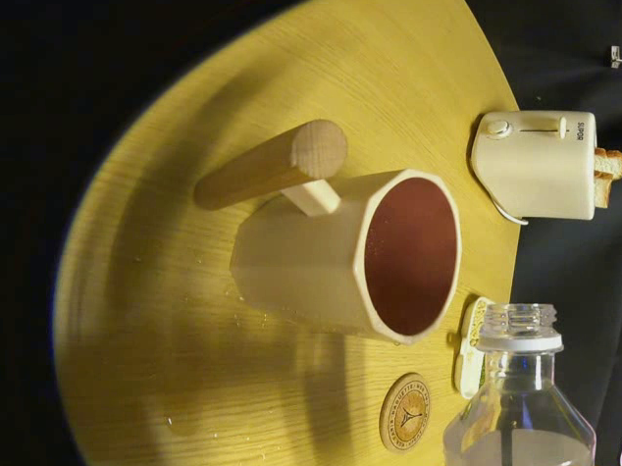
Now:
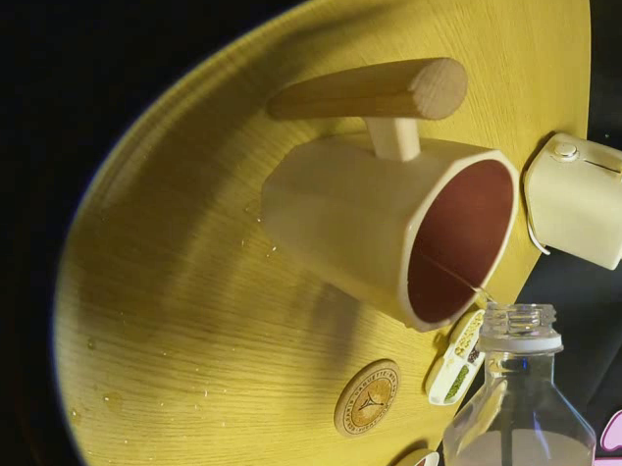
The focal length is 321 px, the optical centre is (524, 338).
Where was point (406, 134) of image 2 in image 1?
[319, 192]
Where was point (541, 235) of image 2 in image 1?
[511, 210]
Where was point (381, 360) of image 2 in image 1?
[404, 376]
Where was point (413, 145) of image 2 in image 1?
[331, 197]
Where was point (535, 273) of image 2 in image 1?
[522, 244]
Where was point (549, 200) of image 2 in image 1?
[504, 177]
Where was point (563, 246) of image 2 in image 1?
[536, 213]
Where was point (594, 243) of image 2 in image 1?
[562, 202]
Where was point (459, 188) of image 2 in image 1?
[395, 209]
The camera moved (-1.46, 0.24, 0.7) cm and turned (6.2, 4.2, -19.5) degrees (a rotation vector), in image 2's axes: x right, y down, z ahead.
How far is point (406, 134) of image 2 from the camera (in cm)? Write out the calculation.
Same point in image 1: (319, 192)
Lens distortion: too large to triangulate
Estimated depth ≈ 6.2 cm
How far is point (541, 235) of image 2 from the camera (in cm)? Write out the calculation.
Same point in image 1: (511, 210)
Lens distortion: too large to triangulate
Estimated depth ≈ 49.9 cm
